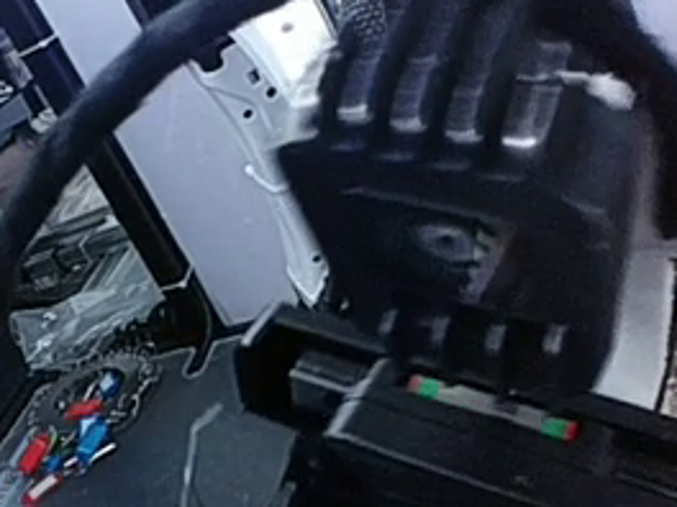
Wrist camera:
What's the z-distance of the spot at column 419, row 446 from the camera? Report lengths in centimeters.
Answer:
14.5 centimeters
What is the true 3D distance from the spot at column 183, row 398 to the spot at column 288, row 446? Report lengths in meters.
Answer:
0.721 meters
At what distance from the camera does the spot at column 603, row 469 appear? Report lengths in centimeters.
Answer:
13.9 centimeters
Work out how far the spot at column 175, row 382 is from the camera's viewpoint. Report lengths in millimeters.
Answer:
878 millimeters
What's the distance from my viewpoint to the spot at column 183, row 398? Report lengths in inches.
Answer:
33.3 inches
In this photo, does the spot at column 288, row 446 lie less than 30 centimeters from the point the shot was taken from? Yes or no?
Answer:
yes
